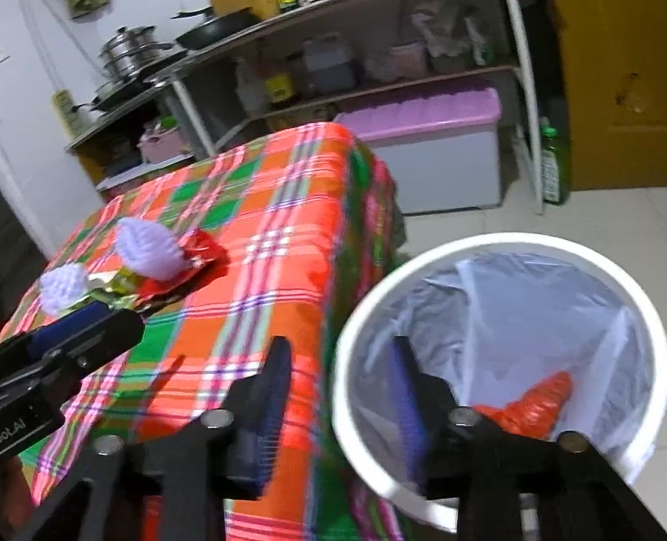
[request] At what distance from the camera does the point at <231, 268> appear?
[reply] approx. 322 millimeters
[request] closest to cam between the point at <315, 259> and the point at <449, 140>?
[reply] the point at <315, 259>
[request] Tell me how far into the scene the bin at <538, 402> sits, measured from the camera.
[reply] approx. 295 millimeters
